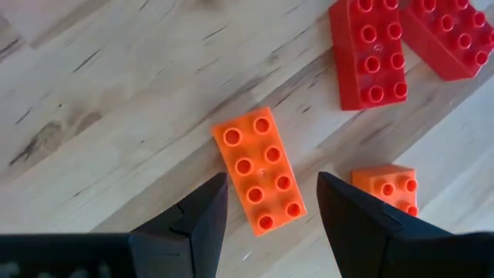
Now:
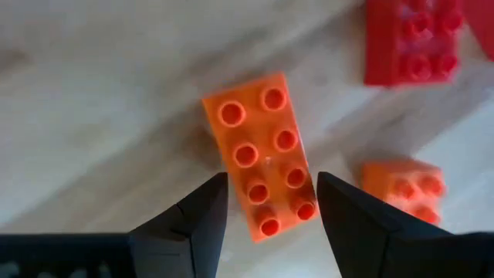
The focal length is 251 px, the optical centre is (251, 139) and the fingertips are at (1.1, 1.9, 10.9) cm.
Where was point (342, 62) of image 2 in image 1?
[323, 95]
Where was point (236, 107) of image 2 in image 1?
[236, 132]
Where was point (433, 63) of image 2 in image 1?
[387, 90]
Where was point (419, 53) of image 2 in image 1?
[375, 84]
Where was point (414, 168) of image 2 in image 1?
[393, 171]
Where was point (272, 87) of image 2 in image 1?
[260, 117]
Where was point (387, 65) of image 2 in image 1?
[353, 94]
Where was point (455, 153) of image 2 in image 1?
[430, 157]
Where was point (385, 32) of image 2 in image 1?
[348, 71]
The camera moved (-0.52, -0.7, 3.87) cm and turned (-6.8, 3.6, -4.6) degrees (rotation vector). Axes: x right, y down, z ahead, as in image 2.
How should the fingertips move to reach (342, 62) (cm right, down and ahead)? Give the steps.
In image 1: (323, 95)
Lens distortion: small
Corrected for the turn = (323, 95) rotated by (6.8, -3.6, 4.6) degrees = (312, 70)
Shift in x = 312 - 342 = -30 px
Pixels from centre = 312 - 251 = 61 px
Depth = (focal length · move right - pixels from centre · move ahead) / shift = (251 · (-0.52) - 61 · 3.87) / (-30) = (-130.52 - 236.07) / (-30) = -366.59 / (-30) = 12.2 cm
Right of the camera = (x - centre x) · depth / focal length = (342 - 251) · 12.2 / 251 = 4.4 cm
Down from the camera = (y - centre y) · depth / focal length = (62 - 139) · 12.2 / 251 = -3.7 cm
Offset = (right, down, depth) - fingertips = (4.4, -3.7, 12.2) - (1.1, 1.9, 10.9) = (3.3, -5.6, 1.3) cm
Between the fingers? no
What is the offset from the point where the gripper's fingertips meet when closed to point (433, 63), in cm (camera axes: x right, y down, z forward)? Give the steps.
In image 1: (387, 90)
Lens distortion: small
Corrected for the turn = (387, 90) rotated by (6.8, -3.6, 4.6) degrees = (375, 71)
Shift in x = 375 - 433 = -58 px
Pixels from centre = 375 - 251 = 124 px
Depth = (focal length · move right - pixels from centre · move ahead) / shift = (251 · (-0.52) - 124 · 3.87) / (-58) = (-130.52 - 479.88) / (-58) = -610.4 / (-58) = 10.5 cm
Right of the camera = (x - centre x) · depth / focal length = (433 - 251) · 10.5 / 251 = 7.6 cm
Down from the camera = (y - centre y) · depth / focal length = (63 - 139) · 10.5 / 251 = -3.2 cm
Offset = (right, down, depth) - fingertips = (7.6, -3.2, 10.5) - (1.1, 1.9, 10.9) = (6.5, -5.1, -0.4) cm
Between the fingers? no
